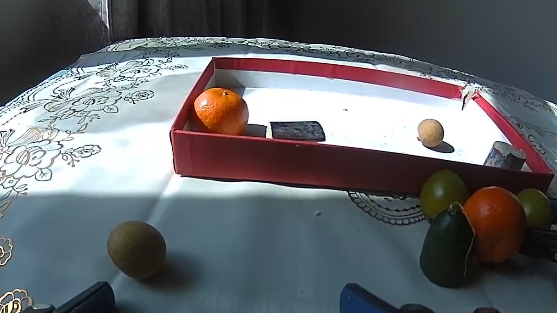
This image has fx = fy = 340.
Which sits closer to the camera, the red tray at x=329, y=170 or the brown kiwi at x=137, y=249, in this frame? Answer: brown kiwi
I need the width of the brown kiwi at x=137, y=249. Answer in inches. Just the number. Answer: 1.2
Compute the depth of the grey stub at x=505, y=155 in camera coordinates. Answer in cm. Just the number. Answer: 21.0
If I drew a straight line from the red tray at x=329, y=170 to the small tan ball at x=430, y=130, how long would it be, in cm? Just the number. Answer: 13.1
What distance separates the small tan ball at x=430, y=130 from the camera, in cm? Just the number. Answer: 25.9
